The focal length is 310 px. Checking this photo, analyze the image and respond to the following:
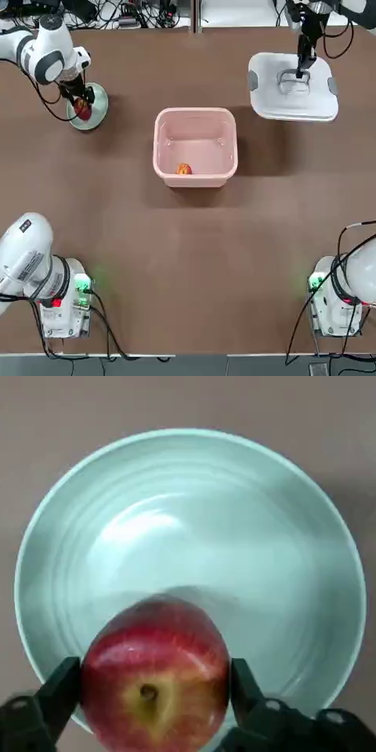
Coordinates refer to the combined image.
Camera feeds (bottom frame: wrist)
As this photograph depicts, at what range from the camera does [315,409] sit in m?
0.174

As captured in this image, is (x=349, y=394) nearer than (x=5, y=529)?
Yes

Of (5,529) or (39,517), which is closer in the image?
(39,517)

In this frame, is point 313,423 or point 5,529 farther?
point 5,529

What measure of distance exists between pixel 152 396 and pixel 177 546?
9.0 centimetres

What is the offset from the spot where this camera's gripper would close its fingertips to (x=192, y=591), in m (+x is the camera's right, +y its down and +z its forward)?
(0.019, -0.035, 0.037)

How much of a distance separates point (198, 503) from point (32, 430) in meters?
0.117

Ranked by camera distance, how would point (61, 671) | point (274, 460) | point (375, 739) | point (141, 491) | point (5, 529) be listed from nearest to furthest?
point (375, 739)
point (61, 671)
point (274, 460)
point (141, 491)
point (5, 529)

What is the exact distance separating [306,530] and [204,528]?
57 mm

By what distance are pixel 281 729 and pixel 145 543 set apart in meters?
0.128

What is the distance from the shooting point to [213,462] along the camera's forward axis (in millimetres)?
168

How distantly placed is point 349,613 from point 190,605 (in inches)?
3.44

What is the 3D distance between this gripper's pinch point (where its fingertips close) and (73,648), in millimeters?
74

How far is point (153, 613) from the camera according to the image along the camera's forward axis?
0.469ft

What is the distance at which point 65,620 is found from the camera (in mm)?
194

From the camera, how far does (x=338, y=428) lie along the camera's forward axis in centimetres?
17.5

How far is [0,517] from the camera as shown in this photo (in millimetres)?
201

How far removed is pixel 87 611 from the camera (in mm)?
197

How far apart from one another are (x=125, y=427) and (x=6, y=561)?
12.3 cm

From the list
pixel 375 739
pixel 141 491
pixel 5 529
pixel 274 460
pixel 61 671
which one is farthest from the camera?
pixel 5 529

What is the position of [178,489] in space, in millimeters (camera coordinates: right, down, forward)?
(-6, -43, 177)

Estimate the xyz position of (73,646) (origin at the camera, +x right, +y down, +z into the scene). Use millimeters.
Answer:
(-76, 55, 197)

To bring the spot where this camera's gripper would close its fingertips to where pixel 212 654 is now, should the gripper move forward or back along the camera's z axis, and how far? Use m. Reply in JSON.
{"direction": "back", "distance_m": 0.025}

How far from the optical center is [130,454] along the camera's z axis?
0.164 metres

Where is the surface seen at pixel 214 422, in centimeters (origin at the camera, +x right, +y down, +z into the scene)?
(1.6, -8.3, 17.9)

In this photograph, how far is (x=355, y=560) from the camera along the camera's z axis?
161 millimetres

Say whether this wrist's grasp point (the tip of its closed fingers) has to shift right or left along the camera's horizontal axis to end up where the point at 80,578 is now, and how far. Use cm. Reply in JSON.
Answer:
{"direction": "left", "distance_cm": 5.3}
